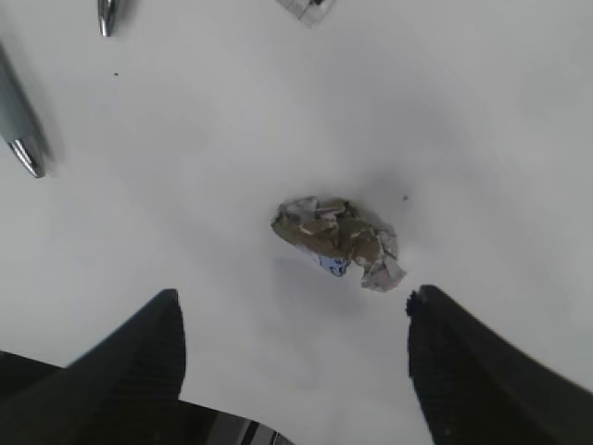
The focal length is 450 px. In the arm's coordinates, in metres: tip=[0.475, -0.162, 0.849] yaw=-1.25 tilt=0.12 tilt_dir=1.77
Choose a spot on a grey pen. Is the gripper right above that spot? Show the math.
Grey pen: pixel (19, 130)
Spot straight below the gripper: (306, 226)
Error right in the picture ~ -0.108 m
Error up in the picture ~ 0.028 m
Picture right, in the arm's axes = (cos(yaw), sin(yaw)) = (cos(-1.25), sin(-1.25)) = (0.315, -0.949)
Picture up, in the arm's axes = (-sin(yaw), cos(yaw)) = (0.949, 0.315)
Move = error right * picture right + error up * picture up = -0.108 * (0.315, -0.949) + 0.028 * (0.949, 0.315) = (-0.007, 0.111) m
Goal = tip + move = (0.475, -0.162) + (-0.007, 0.111) = (0.468, -0.051) m
Length of the move = sqrt((-0.007)**2 + 0.111**2) = 0.111 m
Lined up (within 0.02 m)? 0.111 >= 0.02, so no
